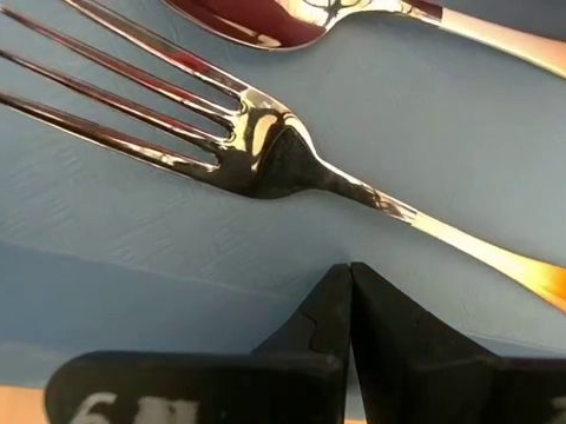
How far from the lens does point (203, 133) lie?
105 mm

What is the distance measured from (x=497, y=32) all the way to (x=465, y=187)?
0.05m

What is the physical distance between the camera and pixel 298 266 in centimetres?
11.4

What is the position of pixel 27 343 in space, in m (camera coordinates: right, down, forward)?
(-0.070, 0.036, 0.108)

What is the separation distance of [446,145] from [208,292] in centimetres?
8.4

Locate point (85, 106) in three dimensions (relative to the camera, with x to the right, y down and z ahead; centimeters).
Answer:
(-5.1, -2.7, 10.2)

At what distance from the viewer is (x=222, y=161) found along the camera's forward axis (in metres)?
0.11

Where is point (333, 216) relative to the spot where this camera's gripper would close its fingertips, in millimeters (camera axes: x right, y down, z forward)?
(-3, -19, 4)

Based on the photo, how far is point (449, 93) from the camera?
4.38 inches

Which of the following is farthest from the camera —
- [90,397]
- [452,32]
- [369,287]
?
[452,32]

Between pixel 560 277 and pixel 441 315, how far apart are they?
0.04 metres

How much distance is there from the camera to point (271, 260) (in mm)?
113

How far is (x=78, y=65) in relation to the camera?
101 mm

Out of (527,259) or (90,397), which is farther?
(527,259)

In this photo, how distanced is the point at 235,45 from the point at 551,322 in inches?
5.40

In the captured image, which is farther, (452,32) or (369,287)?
(452,32)

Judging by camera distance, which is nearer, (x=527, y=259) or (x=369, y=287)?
(x=369, y=287)

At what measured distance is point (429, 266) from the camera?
0.12m

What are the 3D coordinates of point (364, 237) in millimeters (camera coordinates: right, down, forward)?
(25, 8, 115)

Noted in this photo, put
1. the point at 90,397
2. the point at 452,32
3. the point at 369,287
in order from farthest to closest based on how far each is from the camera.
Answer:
the point at 452,32 → the point at 369,287 → the point at 90,397

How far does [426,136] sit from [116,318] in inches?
4.10

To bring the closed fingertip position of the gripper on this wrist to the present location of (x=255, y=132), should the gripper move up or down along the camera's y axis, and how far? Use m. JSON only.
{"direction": "up", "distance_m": 0.042}

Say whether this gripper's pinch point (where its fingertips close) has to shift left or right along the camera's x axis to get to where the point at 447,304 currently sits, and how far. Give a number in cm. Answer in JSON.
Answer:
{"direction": "right", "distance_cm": 3.6}

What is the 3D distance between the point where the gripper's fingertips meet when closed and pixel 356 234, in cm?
1.5

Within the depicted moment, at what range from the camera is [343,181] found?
110 mm

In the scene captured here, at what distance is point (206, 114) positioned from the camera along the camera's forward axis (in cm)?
10.4

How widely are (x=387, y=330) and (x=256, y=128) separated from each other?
0.06 meters
